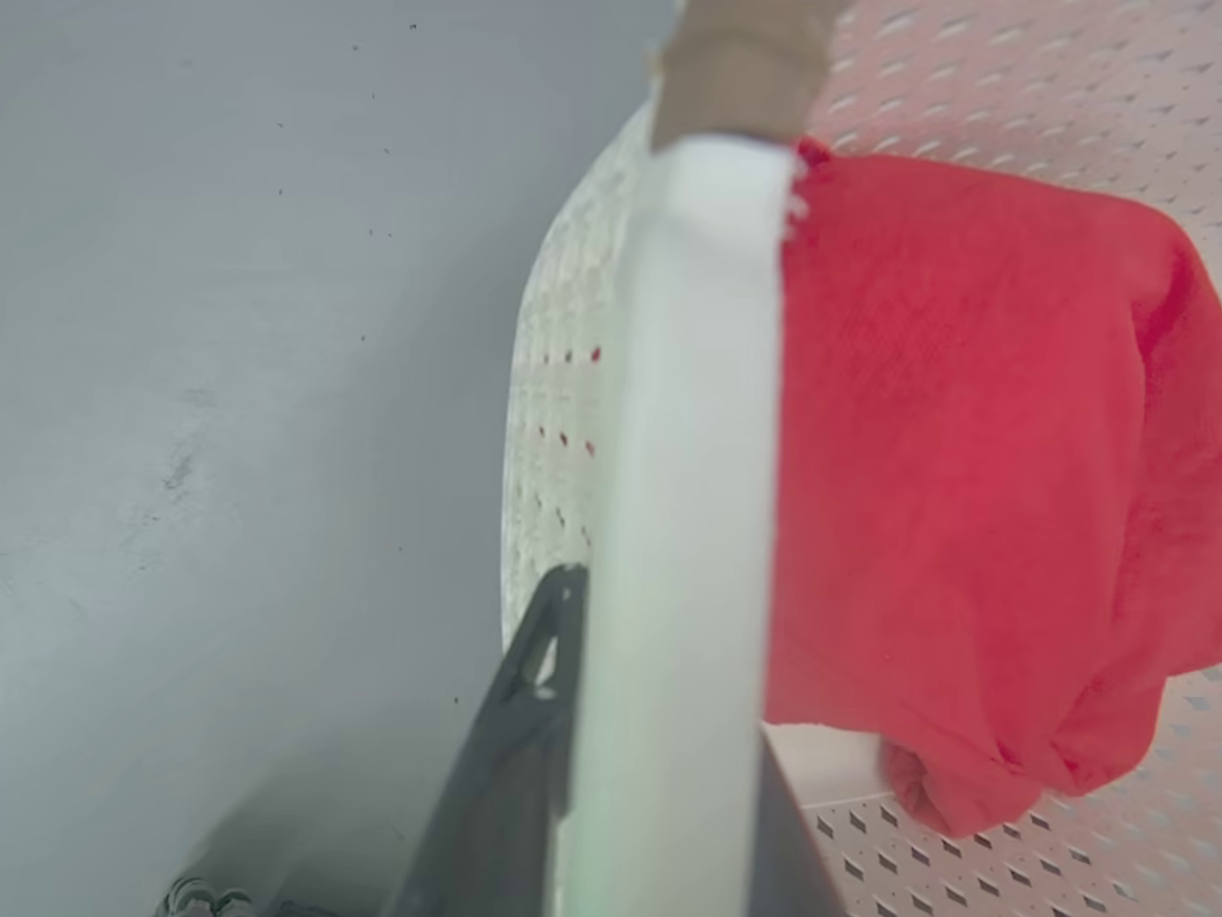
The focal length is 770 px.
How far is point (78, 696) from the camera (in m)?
0.226
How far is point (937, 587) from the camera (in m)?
0.197
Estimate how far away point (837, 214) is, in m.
0.186
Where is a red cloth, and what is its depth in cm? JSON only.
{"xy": [1046, 448], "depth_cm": 19.0}
